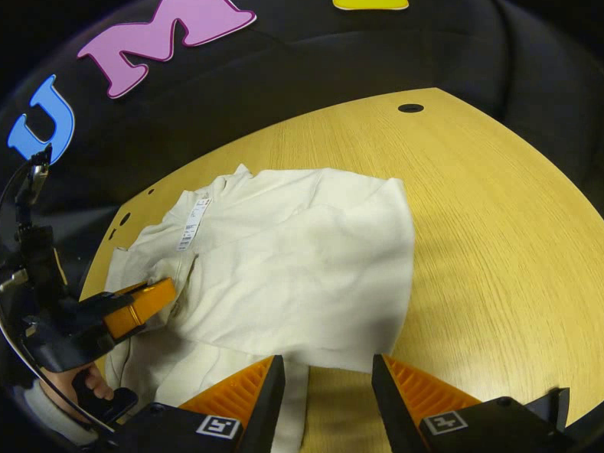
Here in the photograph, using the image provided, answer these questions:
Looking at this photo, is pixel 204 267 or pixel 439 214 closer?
pixel 439 214

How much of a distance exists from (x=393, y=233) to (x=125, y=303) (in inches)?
11.00

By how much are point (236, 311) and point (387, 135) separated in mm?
401

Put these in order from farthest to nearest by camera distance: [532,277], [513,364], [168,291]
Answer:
[168,291] → [532,277] → [513,364]

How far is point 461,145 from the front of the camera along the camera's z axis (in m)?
0.313

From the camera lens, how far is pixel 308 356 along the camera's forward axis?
0.179 meters

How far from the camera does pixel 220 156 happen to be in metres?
0.628

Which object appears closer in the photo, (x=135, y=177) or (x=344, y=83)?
(x=344, y=83)

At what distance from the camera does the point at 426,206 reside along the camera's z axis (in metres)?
0.261

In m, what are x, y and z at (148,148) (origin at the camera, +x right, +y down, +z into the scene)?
(-0.474, -0.286, 0.616)

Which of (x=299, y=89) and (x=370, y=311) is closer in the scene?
(x=370, y=311)

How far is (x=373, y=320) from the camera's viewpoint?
0.182 metres

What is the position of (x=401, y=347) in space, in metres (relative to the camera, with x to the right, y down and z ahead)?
(0.082, 0.113, 0.170)

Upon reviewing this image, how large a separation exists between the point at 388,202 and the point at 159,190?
693mm

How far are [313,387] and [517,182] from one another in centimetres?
36.6

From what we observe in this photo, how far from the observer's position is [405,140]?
1.215ft

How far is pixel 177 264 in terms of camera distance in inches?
12.60

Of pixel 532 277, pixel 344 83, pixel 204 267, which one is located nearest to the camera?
pixel 532 277

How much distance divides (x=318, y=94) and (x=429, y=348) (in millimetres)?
651

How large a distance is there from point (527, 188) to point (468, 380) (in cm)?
27.2

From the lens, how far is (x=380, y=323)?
0.178 meters

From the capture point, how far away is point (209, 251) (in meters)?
0.348

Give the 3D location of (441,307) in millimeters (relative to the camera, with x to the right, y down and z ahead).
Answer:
(122, 78, 179)
